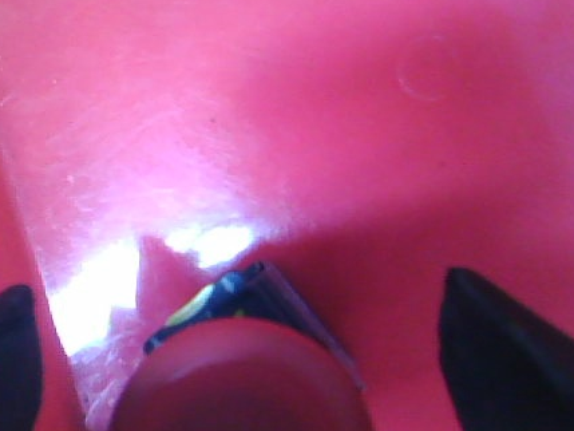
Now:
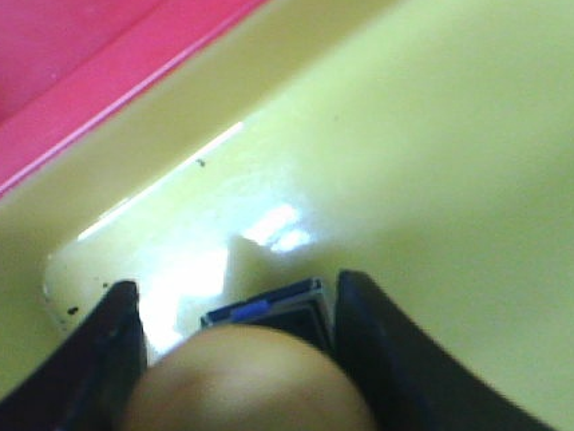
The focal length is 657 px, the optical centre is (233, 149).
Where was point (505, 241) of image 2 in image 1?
out of view
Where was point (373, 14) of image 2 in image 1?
out of view
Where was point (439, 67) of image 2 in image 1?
out of view
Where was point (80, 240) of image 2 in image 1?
out of view
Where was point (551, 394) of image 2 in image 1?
out of view
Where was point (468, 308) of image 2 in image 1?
out of view
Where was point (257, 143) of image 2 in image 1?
out of view
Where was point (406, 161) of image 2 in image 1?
out of view
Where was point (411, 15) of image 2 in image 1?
out of view
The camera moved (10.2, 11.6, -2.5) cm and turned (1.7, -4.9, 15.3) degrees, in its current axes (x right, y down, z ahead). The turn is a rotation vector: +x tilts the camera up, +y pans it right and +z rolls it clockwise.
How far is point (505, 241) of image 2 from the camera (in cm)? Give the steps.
In image 1: out of view, so can't triangulate
Estimated depth ~ 15.6 cm
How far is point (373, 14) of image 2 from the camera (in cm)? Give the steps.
In image 1: out of view, so can't triangulate
Estimated depth ~ 16.3 cm
